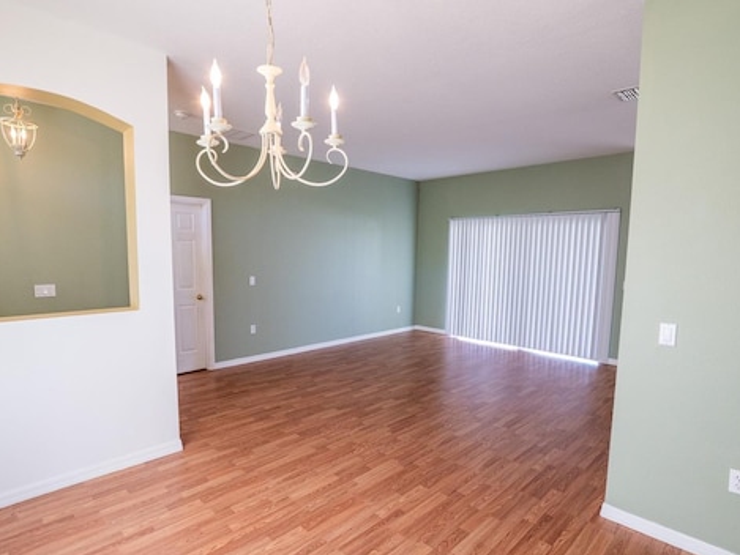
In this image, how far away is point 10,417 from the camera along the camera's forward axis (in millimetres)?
2209

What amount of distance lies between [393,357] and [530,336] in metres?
2.15

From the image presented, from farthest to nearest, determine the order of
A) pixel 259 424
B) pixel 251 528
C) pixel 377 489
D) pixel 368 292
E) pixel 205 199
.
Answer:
pixel 368 292 → pixel 205 199 → pixel 259 424 → pixel 377 489 → pixel 251 528

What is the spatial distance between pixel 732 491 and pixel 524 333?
4.48 m

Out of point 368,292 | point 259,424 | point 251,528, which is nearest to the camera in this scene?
point 251,528

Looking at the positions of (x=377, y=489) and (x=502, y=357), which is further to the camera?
(x=502, y=357)

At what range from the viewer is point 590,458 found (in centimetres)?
303

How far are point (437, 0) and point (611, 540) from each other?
9.55 ft

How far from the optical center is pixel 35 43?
2.27 m

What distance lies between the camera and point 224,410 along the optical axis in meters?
3.71

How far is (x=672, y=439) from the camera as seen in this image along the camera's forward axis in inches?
83.7

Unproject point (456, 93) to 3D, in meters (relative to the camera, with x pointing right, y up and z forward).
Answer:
(0.68, 1.45, 3.43)

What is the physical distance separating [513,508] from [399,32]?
2844 millimetres

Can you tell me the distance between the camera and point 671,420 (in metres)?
2.13

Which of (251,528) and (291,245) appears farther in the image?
(291,245)

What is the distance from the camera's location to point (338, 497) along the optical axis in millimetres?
2422

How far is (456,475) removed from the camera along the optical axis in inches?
108

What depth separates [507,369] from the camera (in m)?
5.33

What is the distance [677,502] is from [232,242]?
15.6ft

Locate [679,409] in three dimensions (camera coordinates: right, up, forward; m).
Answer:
(1.53, -0.66, 2.11)

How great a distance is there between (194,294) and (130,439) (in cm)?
244

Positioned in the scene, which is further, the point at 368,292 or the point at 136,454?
the point at 368,292

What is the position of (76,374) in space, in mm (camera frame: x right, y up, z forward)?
(-1815, -601, 2450)
